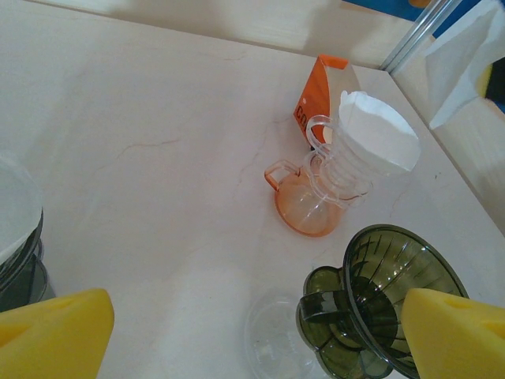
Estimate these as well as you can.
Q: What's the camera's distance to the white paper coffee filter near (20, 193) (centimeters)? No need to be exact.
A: 16 centimeters
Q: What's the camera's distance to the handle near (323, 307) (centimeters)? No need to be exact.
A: 19 centimeters
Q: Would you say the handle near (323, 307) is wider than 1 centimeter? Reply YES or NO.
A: YES
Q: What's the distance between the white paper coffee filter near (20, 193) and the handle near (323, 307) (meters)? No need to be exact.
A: 0.18 meters
